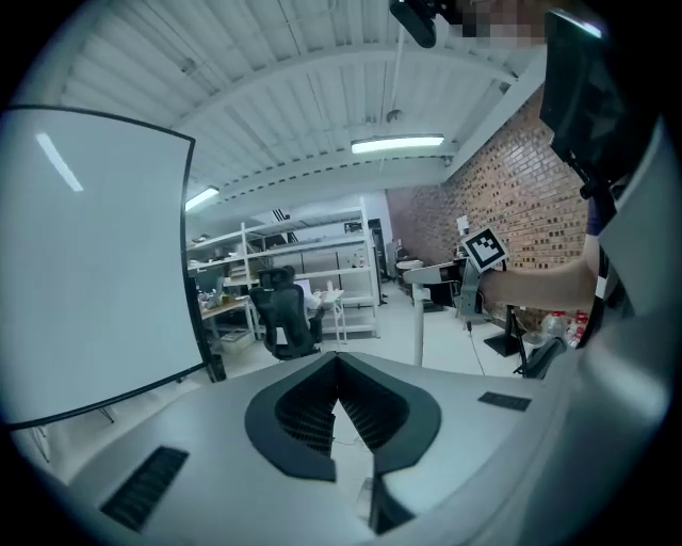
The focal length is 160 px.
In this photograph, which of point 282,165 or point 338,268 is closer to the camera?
point 282,165

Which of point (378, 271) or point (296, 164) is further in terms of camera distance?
point (378, 271)

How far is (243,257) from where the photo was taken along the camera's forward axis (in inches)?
95.87

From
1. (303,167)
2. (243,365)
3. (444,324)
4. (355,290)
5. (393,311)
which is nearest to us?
(243,365)

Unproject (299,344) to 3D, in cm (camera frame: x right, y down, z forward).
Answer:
(-31.3, 71.9, 134.3)

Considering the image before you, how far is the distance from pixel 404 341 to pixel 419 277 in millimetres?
2077

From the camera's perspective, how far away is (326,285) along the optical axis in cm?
395.5

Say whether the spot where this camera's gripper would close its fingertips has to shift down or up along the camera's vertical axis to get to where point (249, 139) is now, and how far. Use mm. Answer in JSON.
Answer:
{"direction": "up", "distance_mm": 1735}

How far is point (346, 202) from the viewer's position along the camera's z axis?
18.227 feet

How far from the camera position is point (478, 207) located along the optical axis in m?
1.848

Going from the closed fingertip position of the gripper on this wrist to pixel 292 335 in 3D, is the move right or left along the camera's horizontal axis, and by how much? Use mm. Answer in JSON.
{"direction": "left", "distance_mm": 382}

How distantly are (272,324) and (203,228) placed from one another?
361.6 cm

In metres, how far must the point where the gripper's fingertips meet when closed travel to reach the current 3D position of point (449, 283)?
0.260

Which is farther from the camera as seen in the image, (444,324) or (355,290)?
(355,290)

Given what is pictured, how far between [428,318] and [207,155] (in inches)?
171.72

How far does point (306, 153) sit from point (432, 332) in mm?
3318

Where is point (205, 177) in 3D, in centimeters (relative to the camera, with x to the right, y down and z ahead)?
(-224.9, -152.6, 213.3)

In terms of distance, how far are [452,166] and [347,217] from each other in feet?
7.023

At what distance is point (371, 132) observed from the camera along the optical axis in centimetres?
188.6

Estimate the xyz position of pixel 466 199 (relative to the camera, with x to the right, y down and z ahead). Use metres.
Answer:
(2.176, -1.083, 2.116)

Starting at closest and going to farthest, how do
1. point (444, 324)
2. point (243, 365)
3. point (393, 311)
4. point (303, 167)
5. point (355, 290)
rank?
point (243, 365), point (444, 324), point (303, 167), point (393, 311), point (355, 290)

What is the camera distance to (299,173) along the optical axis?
8.329 feet

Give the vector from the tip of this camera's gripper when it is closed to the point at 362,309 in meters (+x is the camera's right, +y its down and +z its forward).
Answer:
(0.630, 0.960, 3.436)

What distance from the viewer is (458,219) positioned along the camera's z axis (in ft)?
7.985

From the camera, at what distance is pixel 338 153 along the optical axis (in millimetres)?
2302

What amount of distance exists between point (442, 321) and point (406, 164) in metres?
2.826

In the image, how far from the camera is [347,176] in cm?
274.6
